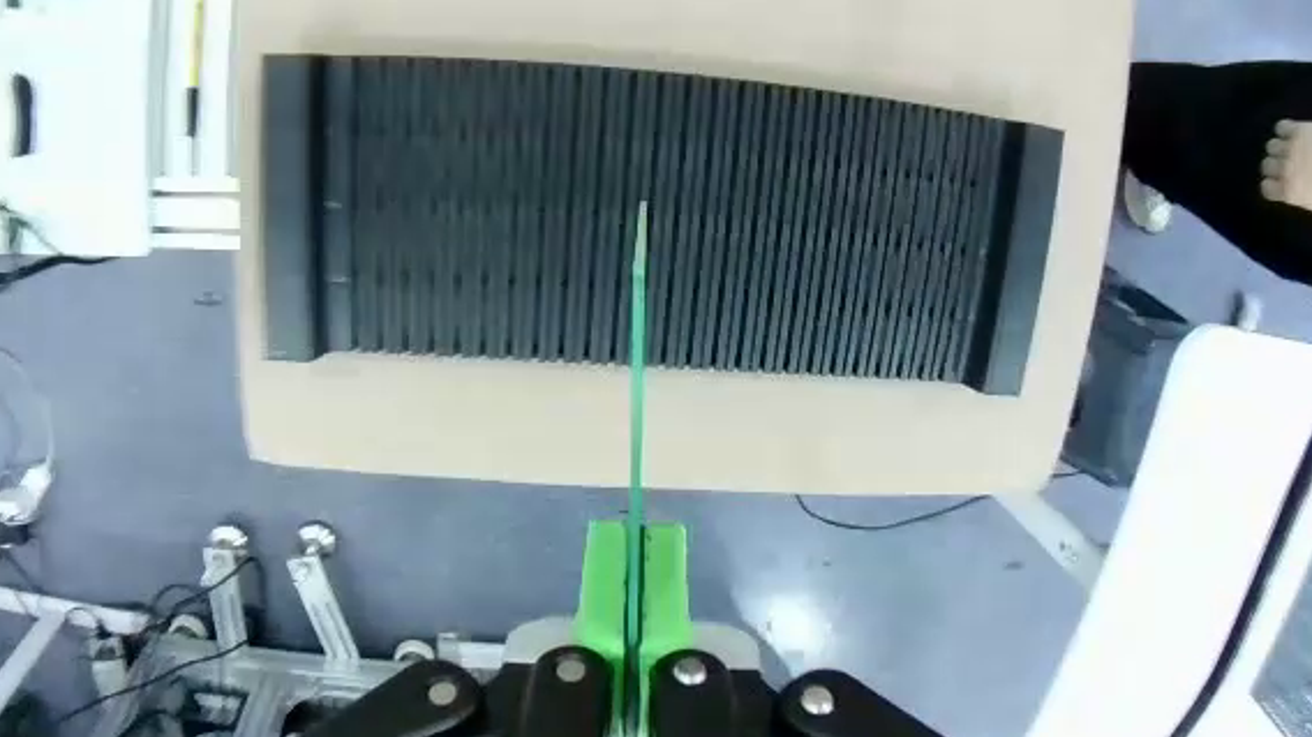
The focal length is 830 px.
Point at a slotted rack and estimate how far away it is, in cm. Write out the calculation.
Location: (666, 222)
Edge pixels: (651, 365), (665, 75)
Size in pixels = sqrt((665 - 651)^2 + (365 - 75)^2) = 290 px
Physical size: about 17.6 cm
Distance from the camera = focal length * physical size / size in pixels = 830 * 17.6 / 290 = 50.4 cm
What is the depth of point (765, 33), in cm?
47.5
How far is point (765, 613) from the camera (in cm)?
168.2
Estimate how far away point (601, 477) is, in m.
0.555
